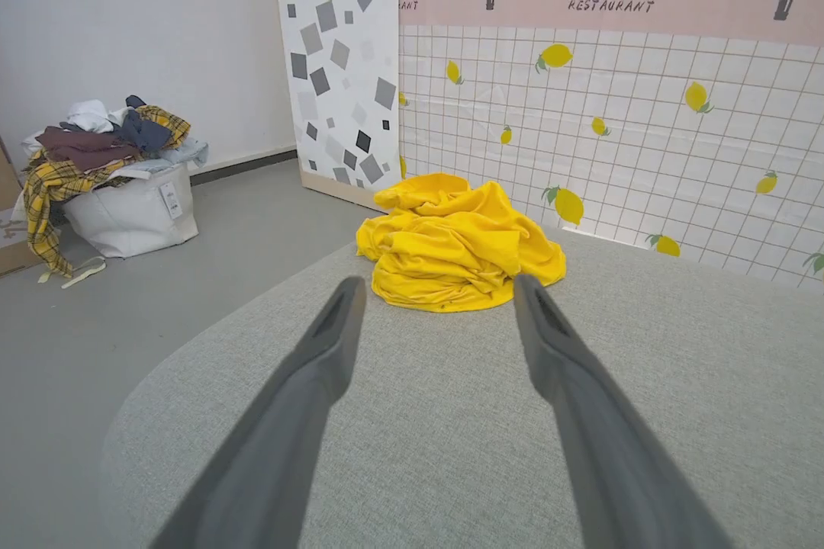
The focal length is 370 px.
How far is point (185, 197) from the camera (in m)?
1.178
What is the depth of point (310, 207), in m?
1.454
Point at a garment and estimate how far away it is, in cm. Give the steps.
Pixel: (458, 243)
Opposite edges: (372, 273), (523, 215)
Size in the image = sqrt((523 - 372)^2 + (273 - 215)^2) = 162 px
Physical size: about 15.8 cm
Depth = focal length * physical size / size in the image = 370 * 15.8 / 162 = 36.1 cm
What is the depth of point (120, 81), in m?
1.303
